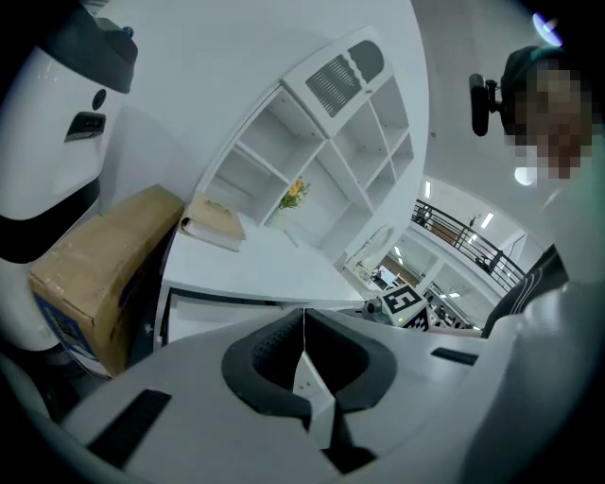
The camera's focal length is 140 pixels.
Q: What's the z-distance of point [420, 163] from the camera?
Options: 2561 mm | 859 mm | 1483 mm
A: 1483 mm
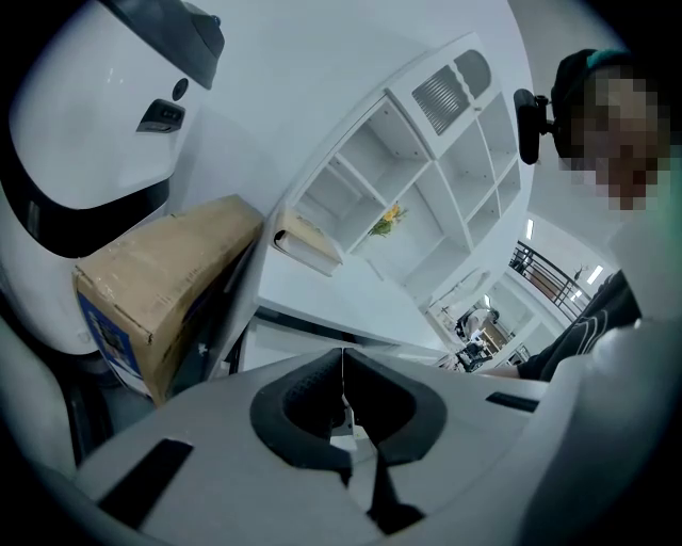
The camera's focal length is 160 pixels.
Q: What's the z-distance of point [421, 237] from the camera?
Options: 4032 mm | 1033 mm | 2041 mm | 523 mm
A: 1033 mm
